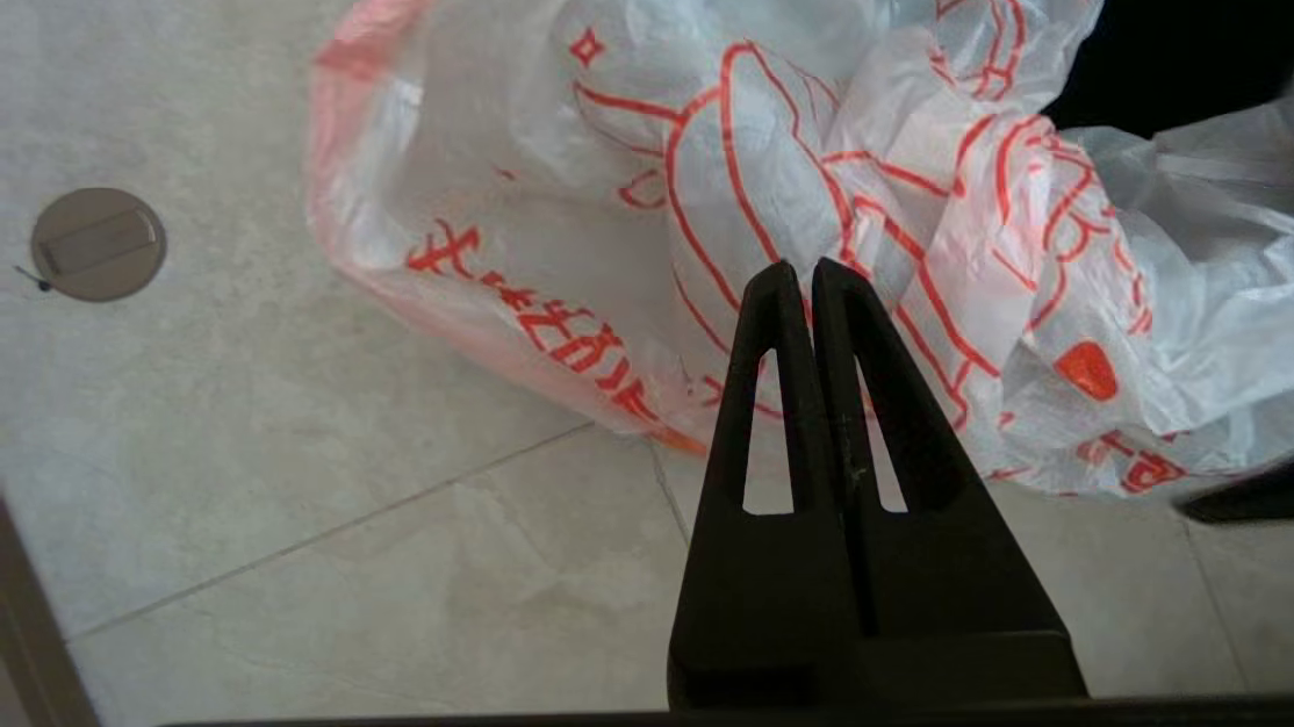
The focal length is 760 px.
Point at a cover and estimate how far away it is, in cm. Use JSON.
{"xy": [96, 245], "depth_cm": 40.0}
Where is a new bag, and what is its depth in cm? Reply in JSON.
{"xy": [745, 182], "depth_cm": 14.4}
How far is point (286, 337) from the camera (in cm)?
41.1
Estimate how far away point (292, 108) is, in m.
0.42
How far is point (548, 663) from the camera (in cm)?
42.3
